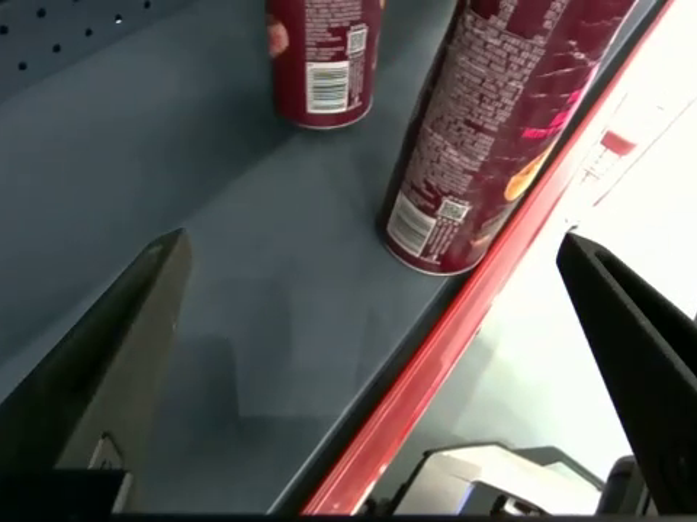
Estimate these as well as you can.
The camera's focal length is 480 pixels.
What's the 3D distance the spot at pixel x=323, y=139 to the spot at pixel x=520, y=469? Approximately 84.8 centimeters
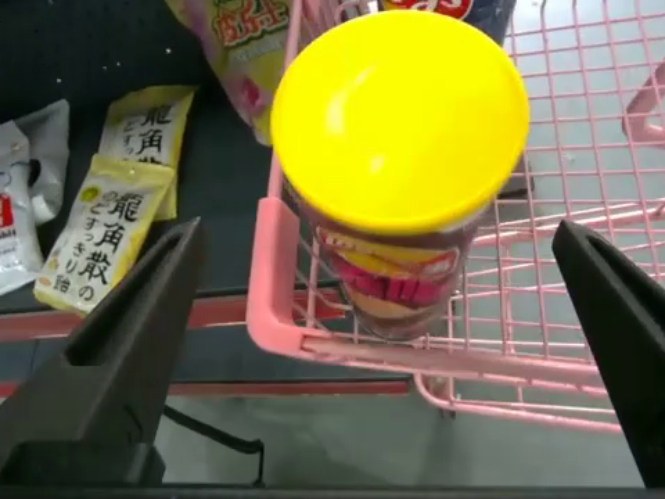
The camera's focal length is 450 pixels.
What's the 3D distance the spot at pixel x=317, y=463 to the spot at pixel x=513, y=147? Approximately 87.9 centimeters
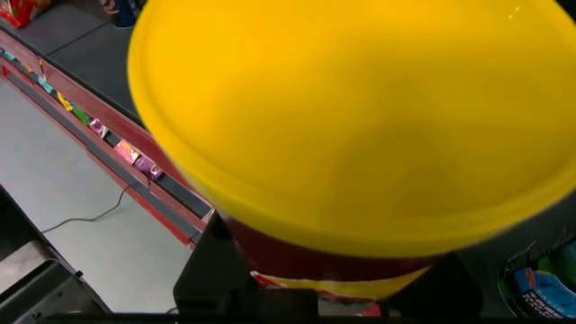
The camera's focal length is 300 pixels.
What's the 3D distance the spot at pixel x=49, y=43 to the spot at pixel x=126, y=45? Approximately 18.2 centimeters
